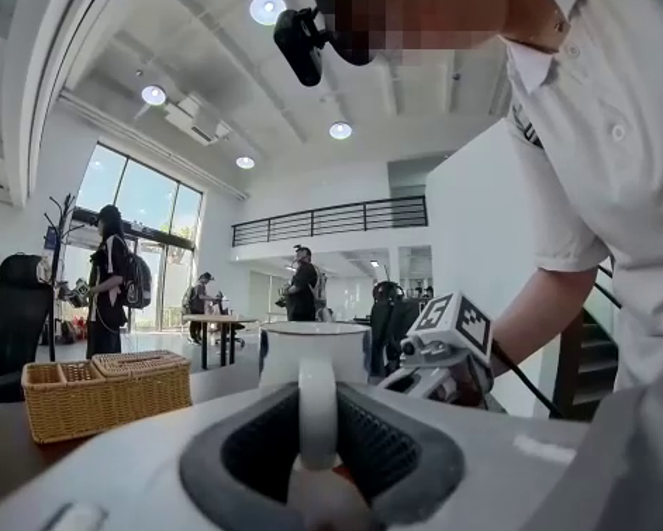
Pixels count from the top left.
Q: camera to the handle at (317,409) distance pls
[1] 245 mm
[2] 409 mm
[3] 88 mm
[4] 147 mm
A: 3
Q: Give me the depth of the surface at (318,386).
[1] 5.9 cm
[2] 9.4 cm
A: 2
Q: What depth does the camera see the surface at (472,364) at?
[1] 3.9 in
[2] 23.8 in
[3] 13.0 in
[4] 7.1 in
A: 4
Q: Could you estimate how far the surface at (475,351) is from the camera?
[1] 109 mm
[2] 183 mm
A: 2
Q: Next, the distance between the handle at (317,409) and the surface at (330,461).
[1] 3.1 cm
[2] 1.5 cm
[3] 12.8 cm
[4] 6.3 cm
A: 1
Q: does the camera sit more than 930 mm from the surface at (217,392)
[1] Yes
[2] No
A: 2
